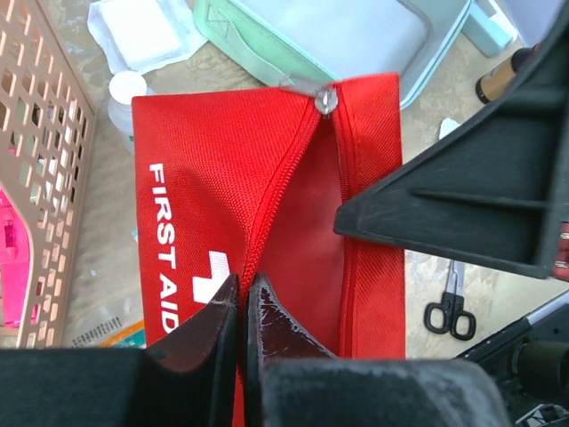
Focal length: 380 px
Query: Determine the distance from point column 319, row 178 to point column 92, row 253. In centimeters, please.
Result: 27.0 centimeters
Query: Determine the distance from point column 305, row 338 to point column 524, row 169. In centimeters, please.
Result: 10.7 centimeters
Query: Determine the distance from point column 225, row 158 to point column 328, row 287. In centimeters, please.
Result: 7.5 centimeters
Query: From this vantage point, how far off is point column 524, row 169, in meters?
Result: 0.140 meters
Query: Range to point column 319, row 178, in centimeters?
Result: 17.6 centimeters
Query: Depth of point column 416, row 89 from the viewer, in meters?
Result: 0.387 meters
